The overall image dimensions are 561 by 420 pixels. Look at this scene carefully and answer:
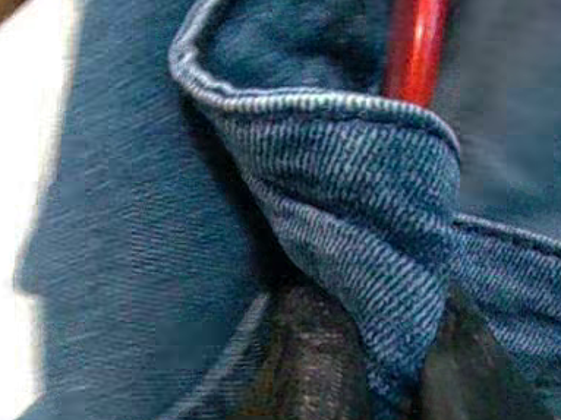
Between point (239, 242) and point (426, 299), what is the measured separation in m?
0.031

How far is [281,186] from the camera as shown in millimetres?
72

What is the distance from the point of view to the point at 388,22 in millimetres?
97

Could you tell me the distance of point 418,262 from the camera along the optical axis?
0.069m

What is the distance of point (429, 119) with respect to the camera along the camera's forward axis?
2.61 inches

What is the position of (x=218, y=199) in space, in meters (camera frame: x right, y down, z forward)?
(-0.009, -0.001, 0.086)

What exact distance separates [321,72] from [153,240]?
0.119ft

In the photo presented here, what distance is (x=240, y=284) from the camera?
0.089 m

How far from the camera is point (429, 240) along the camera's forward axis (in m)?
0.069

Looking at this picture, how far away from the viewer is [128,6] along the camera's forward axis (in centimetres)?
8.5

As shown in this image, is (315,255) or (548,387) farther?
(548,387)

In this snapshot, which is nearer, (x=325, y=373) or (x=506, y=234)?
(x=325, y=373)

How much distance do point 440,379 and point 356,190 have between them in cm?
2.3

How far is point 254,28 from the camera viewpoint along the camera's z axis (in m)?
0.085

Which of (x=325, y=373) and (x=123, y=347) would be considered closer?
(x=325, y=373)

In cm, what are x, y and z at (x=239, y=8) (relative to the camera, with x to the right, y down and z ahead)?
(-0.5, -2.7, 8.4)

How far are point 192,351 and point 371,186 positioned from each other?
3.9 centimetres

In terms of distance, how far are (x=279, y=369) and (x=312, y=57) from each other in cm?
4.9

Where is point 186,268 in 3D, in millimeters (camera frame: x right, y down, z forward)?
(-13, 9, 87)

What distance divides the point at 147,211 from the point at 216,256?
0.45 inches

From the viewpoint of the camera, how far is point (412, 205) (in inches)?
2.68
